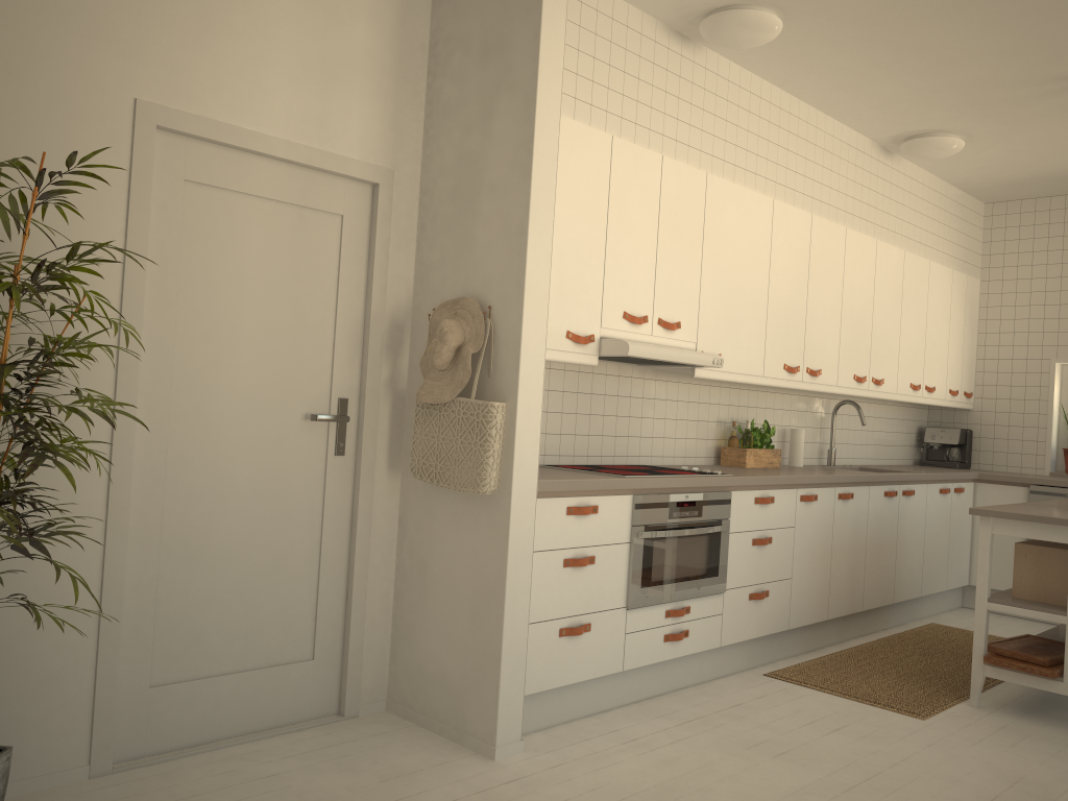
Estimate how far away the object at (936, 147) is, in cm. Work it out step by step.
Edge pixels: (899, 148), (965, 144)
Real span ≈ 39.1 cm
Span in pixels = √((965 − 899)² + (148 − 144)²) = 66 px
Focal length ≈ 920 px
Distance from the camera = focal length × real span / span in pixels = 920 × 39.1 / 66 = 545.0 cm
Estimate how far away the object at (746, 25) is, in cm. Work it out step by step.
Edge pixels: (699, 27), (783, 27)
Real span ≈ 36.1 cm
Span in pixels = 783 − 699 = 84 px
Distance from the camera = focal length × real span / span in pixels = 920 × 36.1 / 84 = 395.4 cm
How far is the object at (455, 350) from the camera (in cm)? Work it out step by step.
Edge pixels: (464, 296), (441, 403)
Real span ≈ 38.7 cm
Span in pixels = √((464 − 441)² + (403 − 296)²) = 109 px
Distance from the camera = focal length × real span / span in pixels = 920 × 38.7 / 109 = 326.6 cm
